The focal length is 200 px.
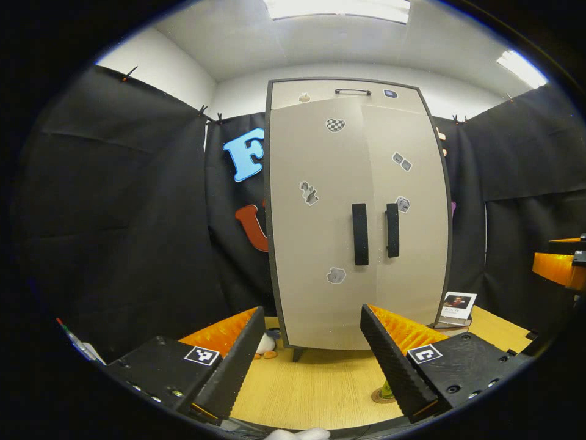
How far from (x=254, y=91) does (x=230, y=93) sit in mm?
242

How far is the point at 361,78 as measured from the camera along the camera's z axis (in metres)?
0.440

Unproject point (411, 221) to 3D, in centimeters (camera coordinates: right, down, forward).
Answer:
(29.0, 0.3, 42.7)

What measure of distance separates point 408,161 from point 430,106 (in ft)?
3.972

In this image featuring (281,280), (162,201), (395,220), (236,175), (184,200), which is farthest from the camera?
(236,175)

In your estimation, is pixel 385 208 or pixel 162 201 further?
pixel 162 201

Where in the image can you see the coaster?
(378, 398)

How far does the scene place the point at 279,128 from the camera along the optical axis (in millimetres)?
471

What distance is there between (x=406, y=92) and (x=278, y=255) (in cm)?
68.3

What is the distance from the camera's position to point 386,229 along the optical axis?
1.421ft

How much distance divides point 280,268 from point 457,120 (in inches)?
62.19

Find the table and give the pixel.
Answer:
(313, 391)

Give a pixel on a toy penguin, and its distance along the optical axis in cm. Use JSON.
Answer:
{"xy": [267, 343], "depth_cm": 61.9}

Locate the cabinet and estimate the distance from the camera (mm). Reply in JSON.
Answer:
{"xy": [357, 214], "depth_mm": 428}

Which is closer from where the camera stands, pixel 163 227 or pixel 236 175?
pixel 163 227

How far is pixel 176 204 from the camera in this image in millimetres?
824

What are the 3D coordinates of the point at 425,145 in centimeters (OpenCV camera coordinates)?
(35.4, -23.6, 41.4)

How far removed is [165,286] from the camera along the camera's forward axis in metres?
0.701

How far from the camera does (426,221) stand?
1.388ft

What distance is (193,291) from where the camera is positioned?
865 mm

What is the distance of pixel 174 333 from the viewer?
2.164 feet
